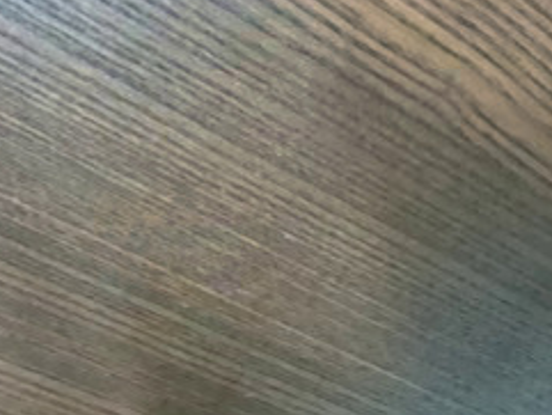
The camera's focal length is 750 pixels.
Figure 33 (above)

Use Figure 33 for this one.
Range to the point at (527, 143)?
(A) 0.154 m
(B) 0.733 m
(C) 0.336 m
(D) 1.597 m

A

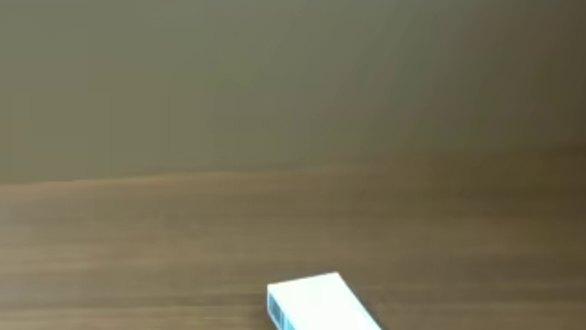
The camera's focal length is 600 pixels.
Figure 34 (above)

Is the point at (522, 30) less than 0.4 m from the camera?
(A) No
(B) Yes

A

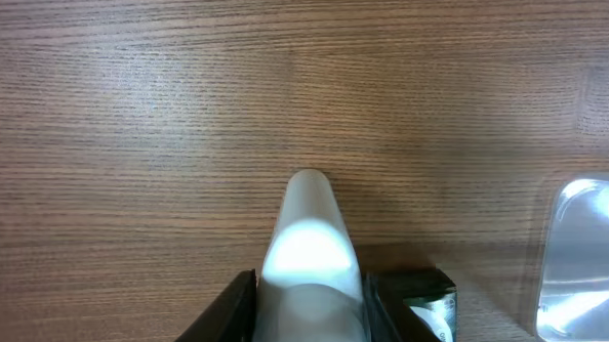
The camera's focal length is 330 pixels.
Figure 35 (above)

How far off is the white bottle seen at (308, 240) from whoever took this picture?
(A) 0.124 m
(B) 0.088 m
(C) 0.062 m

B

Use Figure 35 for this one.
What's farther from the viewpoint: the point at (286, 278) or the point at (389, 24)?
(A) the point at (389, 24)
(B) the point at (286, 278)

A

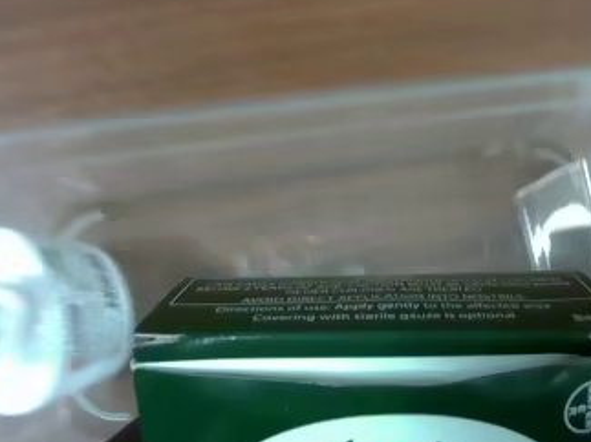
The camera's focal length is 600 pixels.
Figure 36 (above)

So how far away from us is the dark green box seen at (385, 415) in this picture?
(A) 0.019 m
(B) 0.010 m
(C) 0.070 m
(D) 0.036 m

C

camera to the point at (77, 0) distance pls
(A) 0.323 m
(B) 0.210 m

A

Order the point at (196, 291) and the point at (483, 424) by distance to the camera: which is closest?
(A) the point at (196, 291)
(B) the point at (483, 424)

B

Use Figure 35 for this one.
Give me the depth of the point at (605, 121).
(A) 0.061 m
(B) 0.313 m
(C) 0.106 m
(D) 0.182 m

D

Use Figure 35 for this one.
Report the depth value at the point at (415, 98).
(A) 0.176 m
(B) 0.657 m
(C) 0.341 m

A

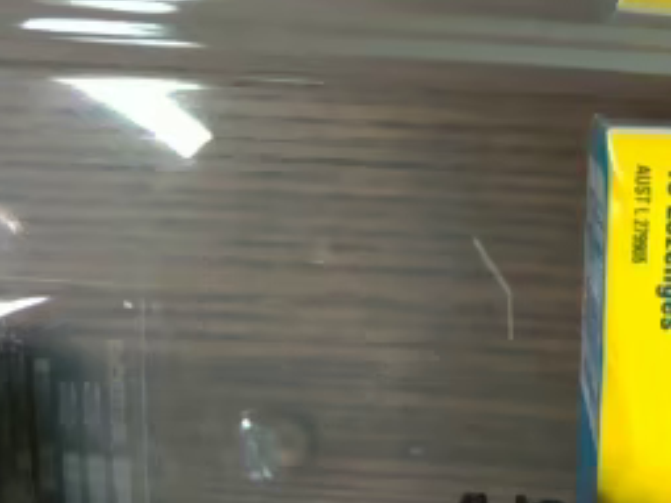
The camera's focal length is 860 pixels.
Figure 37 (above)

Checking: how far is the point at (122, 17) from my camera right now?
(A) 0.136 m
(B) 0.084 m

A

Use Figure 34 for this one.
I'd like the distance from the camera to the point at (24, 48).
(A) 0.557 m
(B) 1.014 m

A

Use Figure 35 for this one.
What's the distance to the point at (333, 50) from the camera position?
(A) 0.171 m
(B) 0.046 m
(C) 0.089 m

A

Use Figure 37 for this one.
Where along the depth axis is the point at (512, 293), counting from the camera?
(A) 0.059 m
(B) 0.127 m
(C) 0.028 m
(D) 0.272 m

B

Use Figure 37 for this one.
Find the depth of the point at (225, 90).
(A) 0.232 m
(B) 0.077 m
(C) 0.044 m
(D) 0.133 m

D

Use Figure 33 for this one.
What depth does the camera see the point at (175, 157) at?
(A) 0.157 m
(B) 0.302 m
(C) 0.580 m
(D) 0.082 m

A

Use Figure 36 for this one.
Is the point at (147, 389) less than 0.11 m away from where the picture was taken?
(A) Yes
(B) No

A

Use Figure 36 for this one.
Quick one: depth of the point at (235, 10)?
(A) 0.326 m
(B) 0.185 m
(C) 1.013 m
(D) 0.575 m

A

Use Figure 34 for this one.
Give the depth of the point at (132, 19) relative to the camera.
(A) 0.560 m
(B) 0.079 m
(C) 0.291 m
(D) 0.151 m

A

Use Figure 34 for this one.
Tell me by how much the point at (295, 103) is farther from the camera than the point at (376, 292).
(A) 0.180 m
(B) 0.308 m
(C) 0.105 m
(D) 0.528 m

A

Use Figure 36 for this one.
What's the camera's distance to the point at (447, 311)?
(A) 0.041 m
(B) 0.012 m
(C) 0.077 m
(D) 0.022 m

C

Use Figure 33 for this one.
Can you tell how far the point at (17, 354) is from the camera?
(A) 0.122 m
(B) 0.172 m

B

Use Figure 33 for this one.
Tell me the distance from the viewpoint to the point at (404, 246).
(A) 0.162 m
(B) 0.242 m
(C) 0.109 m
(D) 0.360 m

A

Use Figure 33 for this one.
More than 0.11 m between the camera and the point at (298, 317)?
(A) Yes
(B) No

A

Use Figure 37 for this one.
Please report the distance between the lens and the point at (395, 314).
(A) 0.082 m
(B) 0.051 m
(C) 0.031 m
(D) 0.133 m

D

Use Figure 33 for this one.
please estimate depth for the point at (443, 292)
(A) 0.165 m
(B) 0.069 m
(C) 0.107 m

A

